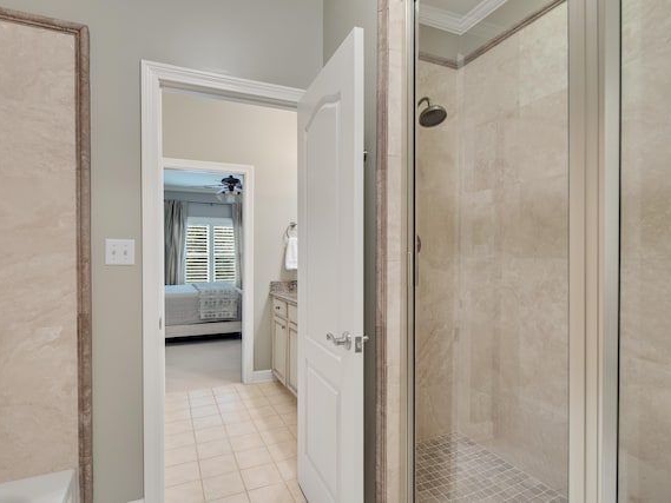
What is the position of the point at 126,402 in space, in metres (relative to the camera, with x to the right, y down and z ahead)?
(-0.97, 0.70, 1.71)

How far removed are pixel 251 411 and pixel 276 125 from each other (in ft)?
9.11

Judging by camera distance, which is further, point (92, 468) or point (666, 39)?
point (92, 468)

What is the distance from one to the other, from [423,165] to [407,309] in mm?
578

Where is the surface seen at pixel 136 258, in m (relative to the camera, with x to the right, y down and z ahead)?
(-0.93, 0.03, 1.73)

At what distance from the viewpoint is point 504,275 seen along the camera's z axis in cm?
131

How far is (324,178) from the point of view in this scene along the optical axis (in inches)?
62.6

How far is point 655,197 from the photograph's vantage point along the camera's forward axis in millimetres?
913

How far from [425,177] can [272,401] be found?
252 centimetres

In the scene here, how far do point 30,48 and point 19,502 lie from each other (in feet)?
6.00

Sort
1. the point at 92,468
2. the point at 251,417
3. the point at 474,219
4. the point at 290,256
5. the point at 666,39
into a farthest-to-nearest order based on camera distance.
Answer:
the point at 290,256
the point at 251,417
the point at 92,468
the point at 474,219
the point at 666,39

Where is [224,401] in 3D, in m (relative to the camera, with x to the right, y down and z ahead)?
(-0.97, 1.30, 3.22)

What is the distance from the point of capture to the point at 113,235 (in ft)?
5.55

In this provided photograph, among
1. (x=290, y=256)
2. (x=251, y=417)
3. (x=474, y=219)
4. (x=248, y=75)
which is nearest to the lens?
(x=474, y=219)

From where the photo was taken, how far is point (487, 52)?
1.31 meters

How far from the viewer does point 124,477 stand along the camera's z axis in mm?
1689

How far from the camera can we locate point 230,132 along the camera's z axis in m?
3.76

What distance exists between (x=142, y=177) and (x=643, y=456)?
6.62ft

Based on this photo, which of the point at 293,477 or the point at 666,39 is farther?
the point at 293,477

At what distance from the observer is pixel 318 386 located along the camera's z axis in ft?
5.44

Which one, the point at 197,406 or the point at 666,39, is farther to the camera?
the point at 197,406

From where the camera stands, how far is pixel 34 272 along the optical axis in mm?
1560

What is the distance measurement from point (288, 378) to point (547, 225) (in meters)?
2.69
